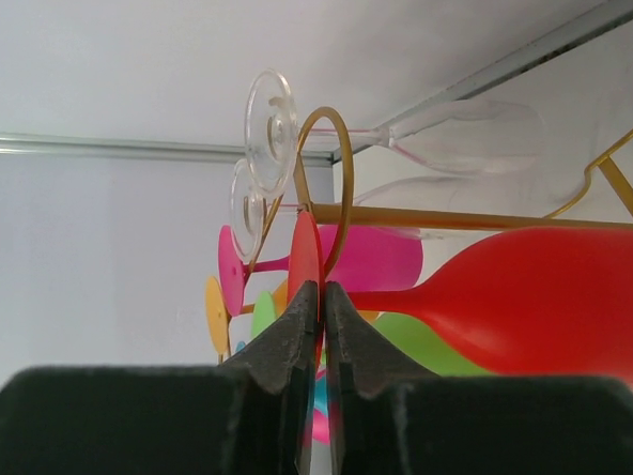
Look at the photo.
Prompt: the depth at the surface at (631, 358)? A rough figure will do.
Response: It's 7 in away.

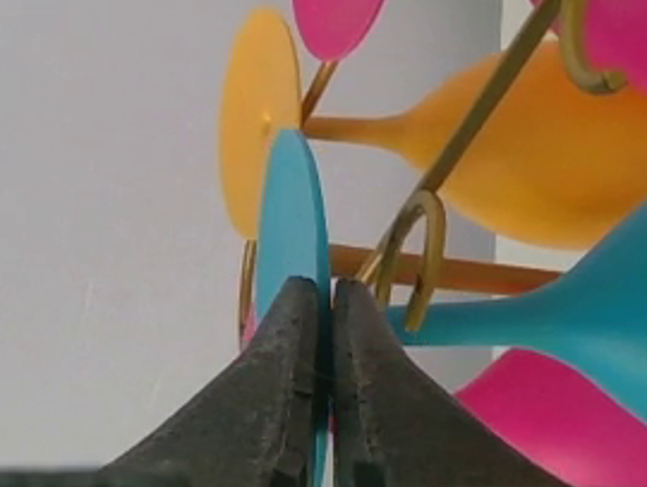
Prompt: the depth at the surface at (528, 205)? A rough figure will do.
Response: It's 13 in away.

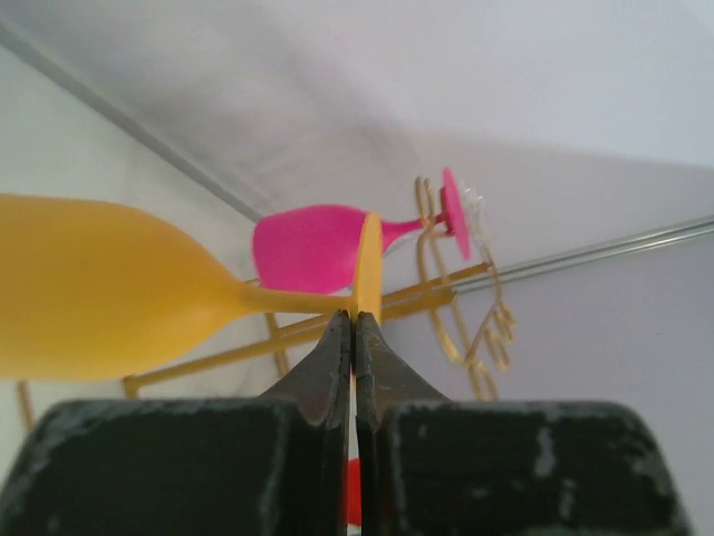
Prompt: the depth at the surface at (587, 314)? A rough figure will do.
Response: It's 35 in away.

